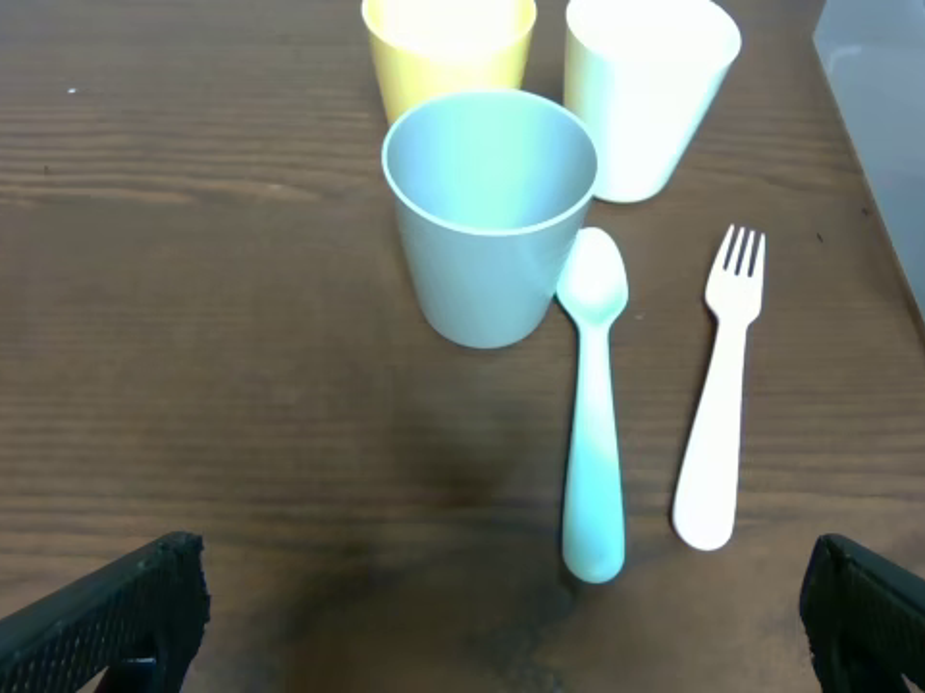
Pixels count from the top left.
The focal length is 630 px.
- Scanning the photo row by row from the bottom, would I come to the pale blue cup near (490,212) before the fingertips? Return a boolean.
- false
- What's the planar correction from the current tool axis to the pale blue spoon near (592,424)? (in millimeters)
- right by 39 millimeters, then down by 65 millimeters
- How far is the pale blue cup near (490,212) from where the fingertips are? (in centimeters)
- 20.5 centimeters
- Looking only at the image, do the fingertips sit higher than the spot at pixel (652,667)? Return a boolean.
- true
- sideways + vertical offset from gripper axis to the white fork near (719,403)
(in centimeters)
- right by 9.3 centimeters, then down by 6.2 centimeters
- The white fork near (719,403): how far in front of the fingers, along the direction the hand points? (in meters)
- 0.152 meters
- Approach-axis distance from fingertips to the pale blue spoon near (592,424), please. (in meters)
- 0.140 meters
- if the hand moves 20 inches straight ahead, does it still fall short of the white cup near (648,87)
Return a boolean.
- false
